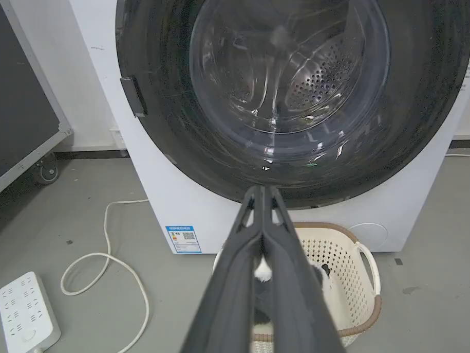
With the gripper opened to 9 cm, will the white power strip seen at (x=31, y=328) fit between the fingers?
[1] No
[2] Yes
1
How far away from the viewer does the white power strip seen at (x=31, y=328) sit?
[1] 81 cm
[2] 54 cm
2
